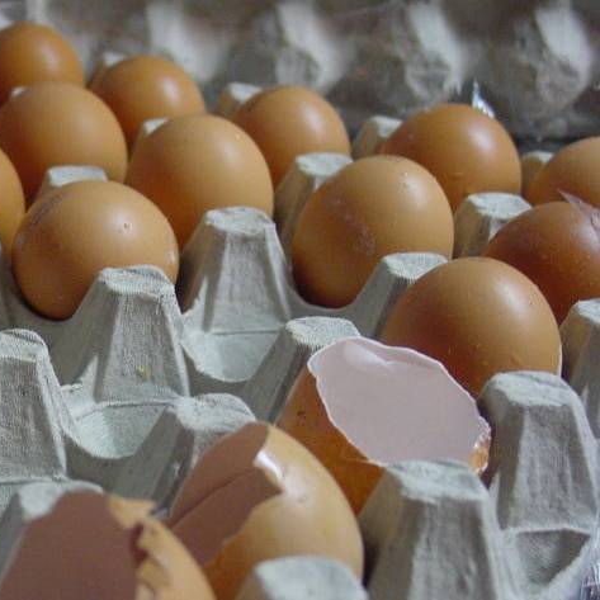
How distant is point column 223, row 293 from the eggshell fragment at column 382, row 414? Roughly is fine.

Approx. 10 cm

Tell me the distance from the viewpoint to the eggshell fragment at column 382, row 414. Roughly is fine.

Approx. 40 cm

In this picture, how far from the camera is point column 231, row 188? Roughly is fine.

Approx. 52 cm

